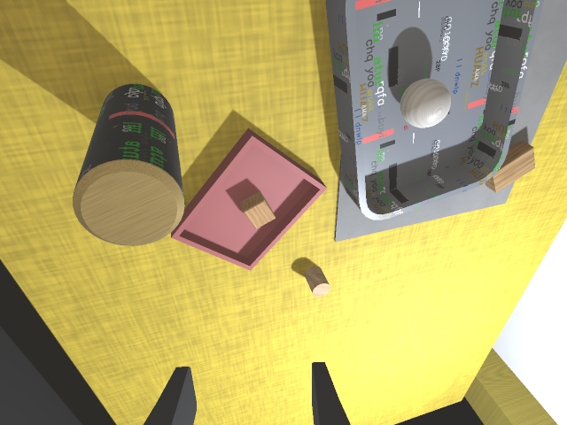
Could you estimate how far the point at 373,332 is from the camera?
22.93 inches

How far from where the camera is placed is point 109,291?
377 mm

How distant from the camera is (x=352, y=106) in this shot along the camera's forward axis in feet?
0.95

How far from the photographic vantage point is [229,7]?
0.846 feet

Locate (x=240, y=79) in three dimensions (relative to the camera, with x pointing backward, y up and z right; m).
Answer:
(-0.289, 0.109, -0.035)

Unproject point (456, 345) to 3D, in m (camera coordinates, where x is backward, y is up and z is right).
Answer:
(-0.704, -0.265, 0.345)

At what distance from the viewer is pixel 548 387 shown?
2.854ft

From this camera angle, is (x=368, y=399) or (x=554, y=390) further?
(x=554, y=390)

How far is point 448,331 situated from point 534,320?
1.248ft

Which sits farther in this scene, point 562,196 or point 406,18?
point 562,196

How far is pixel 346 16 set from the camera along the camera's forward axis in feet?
0.81

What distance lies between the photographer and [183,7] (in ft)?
0.82

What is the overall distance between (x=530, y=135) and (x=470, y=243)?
0.17m

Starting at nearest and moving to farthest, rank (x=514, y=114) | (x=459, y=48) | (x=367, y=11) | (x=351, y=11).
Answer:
(x=351, y=11) → (x=367, y=11) → (x=459, y=48) → (x=514, y=114)

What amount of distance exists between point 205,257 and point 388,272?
0.26m

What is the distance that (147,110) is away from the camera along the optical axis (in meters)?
0.23
